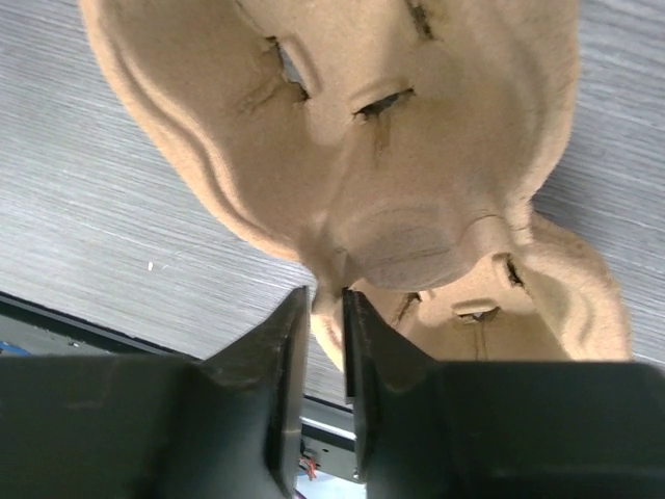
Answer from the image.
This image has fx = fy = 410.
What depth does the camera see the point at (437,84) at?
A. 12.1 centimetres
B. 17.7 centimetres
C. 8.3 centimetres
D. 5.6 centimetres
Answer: A
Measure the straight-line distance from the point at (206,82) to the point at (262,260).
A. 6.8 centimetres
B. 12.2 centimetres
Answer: B
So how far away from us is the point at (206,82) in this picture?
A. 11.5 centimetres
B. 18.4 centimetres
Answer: A
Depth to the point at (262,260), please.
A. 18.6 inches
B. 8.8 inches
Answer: B
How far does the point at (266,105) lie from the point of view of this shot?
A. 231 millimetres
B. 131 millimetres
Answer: B
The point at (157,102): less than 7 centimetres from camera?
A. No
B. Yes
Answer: A
